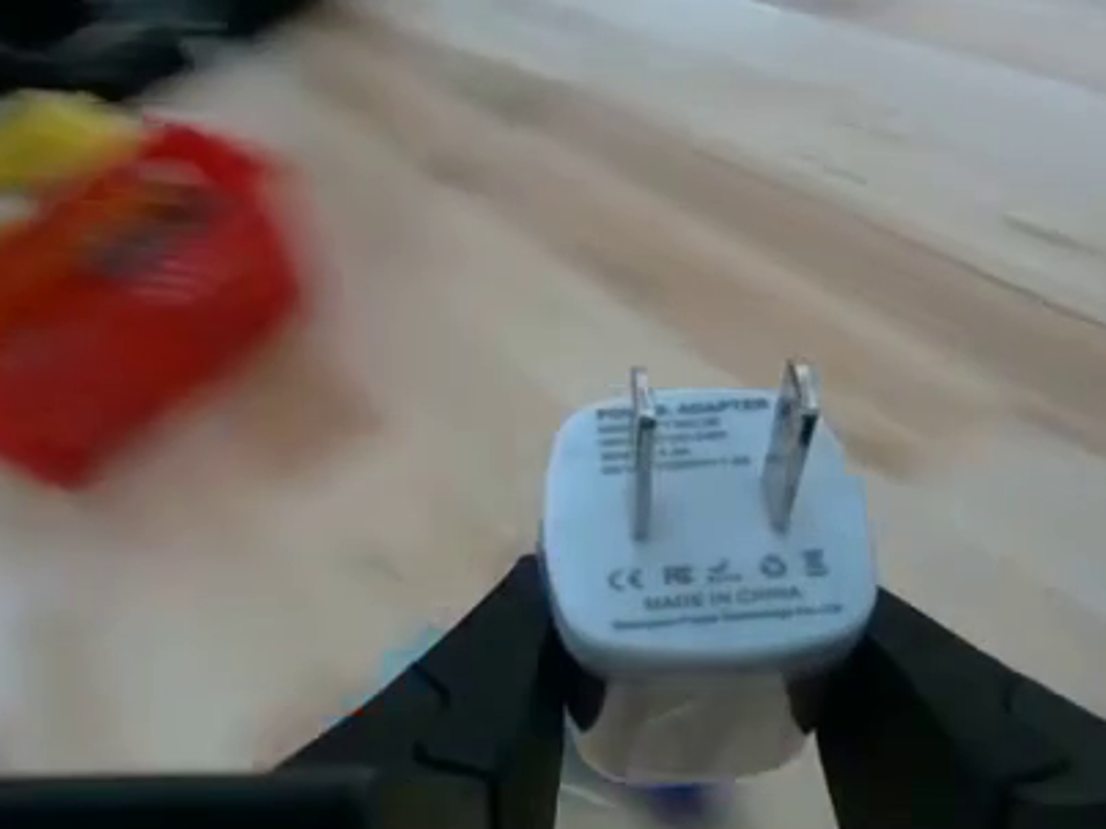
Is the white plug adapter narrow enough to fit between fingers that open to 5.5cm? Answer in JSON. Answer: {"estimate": true}
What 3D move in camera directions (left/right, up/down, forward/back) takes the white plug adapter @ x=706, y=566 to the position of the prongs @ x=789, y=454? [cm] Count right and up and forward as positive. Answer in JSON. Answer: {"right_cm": 0.7, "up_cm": 1.0, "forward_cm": 0.1}
